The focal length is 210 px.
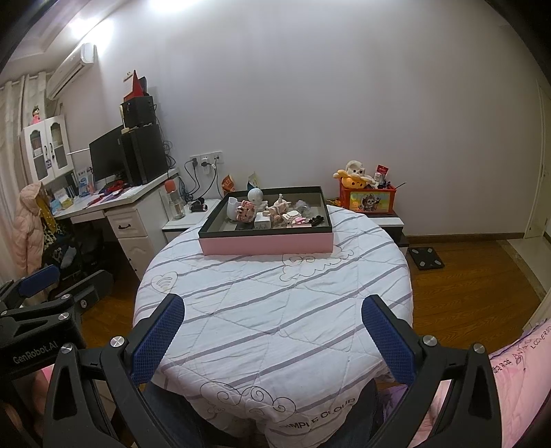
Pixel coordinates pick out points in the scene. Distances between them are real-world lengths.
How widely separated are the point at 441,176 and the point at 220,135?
1.625 meters

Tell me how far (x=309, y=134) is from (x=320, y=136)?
0.065 meters

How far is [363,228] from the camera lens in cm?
47.3

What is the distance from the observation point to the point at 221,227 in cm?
55.9

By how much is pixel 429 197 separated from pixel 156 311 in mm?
1758

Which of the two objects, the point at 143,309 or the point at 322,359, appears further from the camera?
the point at 143,309

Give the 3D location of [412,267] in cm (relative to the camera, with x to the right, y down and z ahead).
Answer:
(102.0, 22.5, 128.3)

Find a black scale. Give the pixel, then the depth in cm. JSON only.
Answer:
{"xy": [426, 257], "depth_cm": 131.3}

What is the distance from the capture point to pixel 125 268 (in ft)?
5.414

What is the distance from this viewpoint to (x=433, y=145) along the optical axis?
1.067m

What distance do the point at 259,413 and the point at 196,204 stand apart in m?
1.345

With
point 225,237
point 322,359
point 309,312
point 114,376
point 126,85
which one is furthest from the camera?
point 126,85

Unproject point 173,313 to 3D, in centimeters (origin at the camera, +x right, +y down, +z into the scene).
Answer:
(-5.0, 3.9, 9.5)

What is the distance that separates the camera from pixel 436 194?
1.244 meters

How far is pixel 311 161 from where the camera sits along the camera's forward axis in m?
1.296

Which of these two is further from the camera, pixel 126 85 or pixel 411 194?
pixel 411 194

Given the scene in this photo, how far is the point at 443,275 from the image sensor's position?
1146 millimetres

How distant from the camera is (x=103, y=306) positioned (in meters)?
1.244
